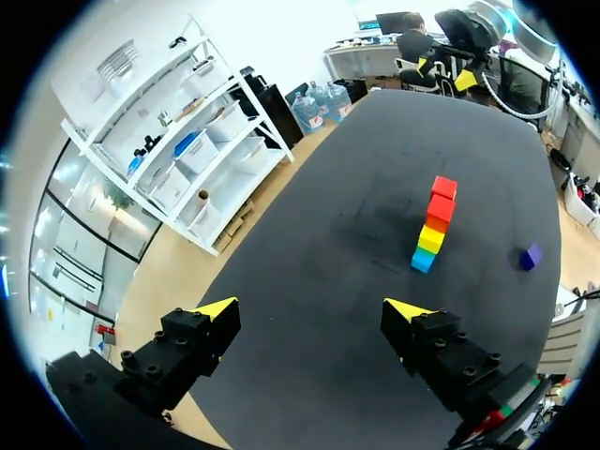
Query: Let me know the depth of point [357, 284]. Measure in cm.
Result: Roughly 30.1 cm.
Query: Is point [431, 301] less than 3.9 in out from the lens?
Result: No.
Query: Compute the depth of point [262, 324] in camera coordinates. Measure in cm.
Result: Roughly 32.3 cm.
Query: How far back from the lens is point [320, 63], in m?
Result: Roughly 1.954 m.
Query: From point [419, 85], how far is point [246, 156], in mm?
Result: Roughly 1543 mm.
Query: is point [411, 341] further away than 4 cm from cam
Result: Yes.
